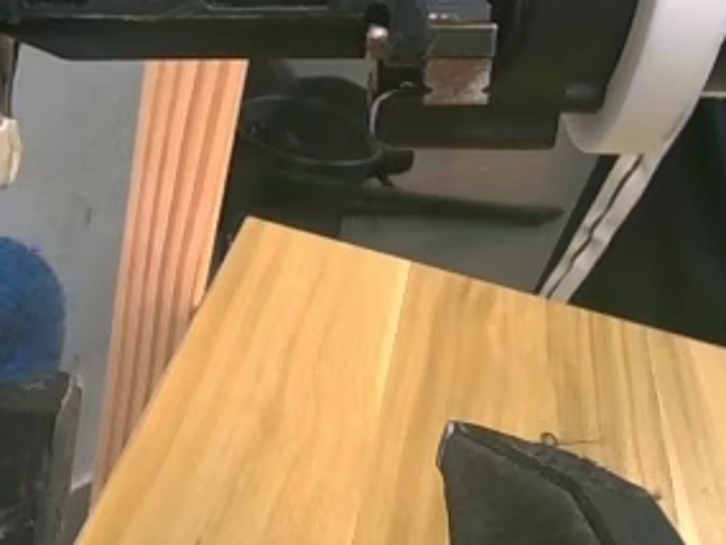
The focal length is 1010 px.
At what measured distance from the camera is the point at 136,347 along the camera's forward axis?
1.871 feet

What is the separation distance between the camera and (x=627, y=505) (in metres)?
0.081

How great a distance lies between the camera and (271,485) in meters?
0.446

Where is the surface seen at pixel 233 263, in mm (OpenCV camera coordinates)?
(-81, -5, 620)

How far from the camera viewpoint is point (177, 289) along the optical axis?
0.547 m

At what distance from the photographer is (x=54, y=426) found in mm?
78

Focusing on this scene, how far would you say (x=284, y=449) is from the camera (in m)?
0.470

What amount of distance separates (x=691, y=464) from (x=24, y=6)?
1.294 feet

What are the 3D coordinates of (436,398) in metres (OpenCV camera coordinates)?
(0.034, 0.062, 0.504)

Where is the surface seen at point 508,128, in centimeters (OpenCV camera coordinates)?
(2.2, -2.2, 16.5)

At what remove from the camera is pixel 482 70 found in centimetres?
15.1

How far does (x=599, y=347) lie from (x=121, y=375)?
270 millimetres

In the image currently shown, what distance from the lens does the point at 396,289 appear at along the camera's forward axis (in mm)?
590

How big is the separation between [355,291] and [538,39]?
44.5 centimetres

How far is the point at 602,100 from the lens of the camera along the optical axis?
0.161m
